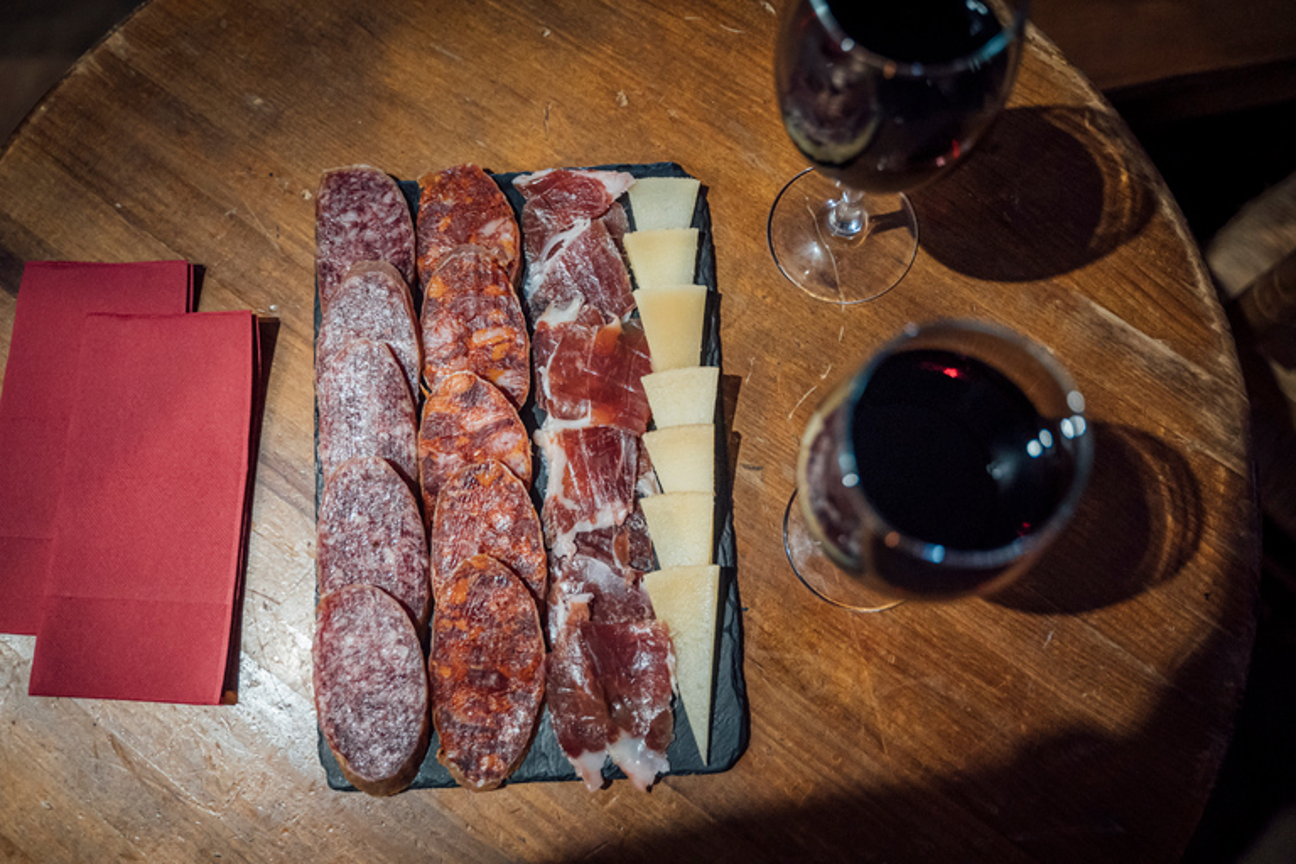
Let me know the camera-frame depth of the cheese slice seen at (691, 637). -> 17.6 in
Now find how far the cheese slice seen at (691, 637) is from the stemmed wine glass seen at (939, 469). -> 6.2 in
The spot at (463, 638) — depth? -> 17.6 in
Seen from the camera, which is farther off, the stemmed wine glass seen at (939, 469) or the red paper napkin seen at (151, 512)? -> the red paper napkin
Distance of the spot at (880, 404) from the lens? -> 13.7 in
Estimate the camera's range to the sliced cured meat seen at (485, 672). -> 17.5 in
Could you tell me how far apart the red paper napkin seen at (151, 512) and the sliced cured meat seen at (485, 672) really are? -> 7.6 in
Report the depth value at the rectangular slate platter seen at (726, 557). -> 18.2 in
